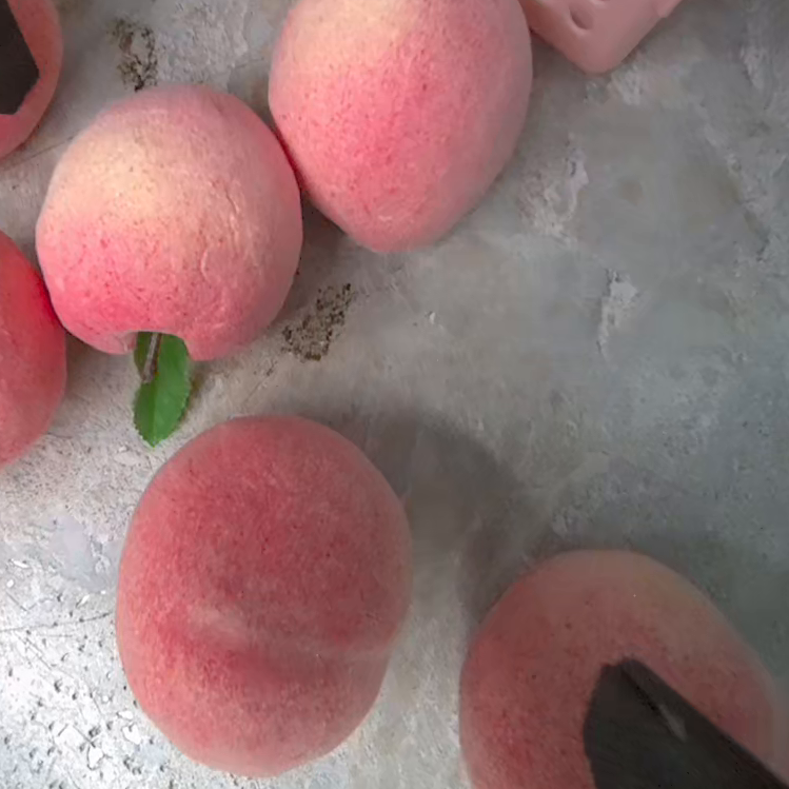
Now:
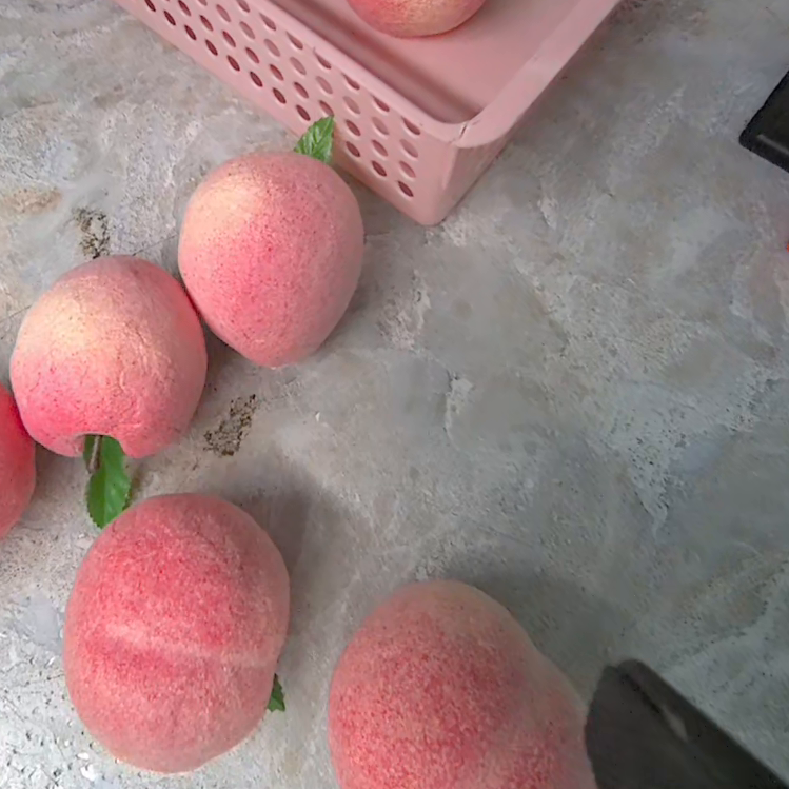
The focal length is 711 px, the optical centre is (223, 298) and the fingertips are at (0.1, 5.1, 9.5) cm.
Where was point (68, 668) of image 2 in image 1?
[125, 640]
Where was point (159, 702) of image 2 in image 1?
[263, 714]
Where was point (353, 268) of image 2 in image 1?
[516, 123]
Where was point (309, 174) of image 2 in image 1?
out of view
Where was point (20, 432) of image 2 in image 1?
[51, 322]
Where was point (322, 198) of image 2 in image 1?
[499, 16]
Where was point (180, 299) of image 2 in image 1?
[276, 152]
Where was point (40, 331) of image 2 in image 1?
[85, 185]
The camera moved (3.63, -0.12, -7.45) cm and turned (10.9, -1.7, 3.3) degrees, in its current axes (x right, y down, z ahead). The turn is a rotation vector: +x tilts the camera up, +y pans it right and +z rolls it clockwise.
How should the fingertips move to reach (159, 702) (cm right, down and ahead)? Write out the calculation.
In image 1: (263, 714)
Lens distortion: small
With the camera's turn undone = (263, 714) rotated by (-10.9, 1.7, -3.3) degrees = (324, 918)
Shift in y = 918 − 702 = 216 px
Pixels from centre = 918 − 298 = 620 px
Depth = (focal length × move down − pixels from centre × move ahead) ÷ shift = (711 × (-0.12) − 620 × (-7.45)) ÷ 216 = (-85.32 − (-4619)) ÷ 216 = 4533.68 ÷ 216 = 21.0 cm
Right of the camera ≈ -1.9 cm
Down from the camera ≈ 11.1 cm
From the fingertips = (right, down, depth) − fingertips = (-1.9, 11.1, 21.0) − (0.1, 5.1, 9.5) = (-2.0, 6.0, 11.5) cm
If I closed now, would that point be between the fingertips? no
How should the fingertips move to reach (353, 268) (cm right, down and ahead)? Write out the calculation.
In image 1: (516, 123)
Lens distortion: small
With the camera's turn undone = (516, 123) rotated by (-10.9, 1.7, -3.3) degrees = (525, 244)
Shift in x = 525 − 353 = 172 px
Pixels from centre = 525 − 223 = 302 px
Depth = (focal length × move right − pixels from centre × move ahead) ÷ shift = (711 × 3.63 − 302 × (-7.45)) ÷ 172 = (2580.93 − (-2249.9)) ÷ 172 = 4830.83 ÷ 172 = 28.1 cm
Right of the camera = (x − centre x) × depth ÷ focal length = (353 − 223) × 28.1 ÷ 711 = 5.1 cm
Down from the camera = (y − centre y) × depth ÷ focal length = (268 − 298) × 28.1 ÷ 711 = -1.2 cm
From the fingertips = (right, down, depth) − fingertips = (5.1, -1.2, 28.1) − (0.1, 5.1, 9.5) = (5.0, -6.3, 18.6) cm
If I closed now, would that point be between the fingertips? no
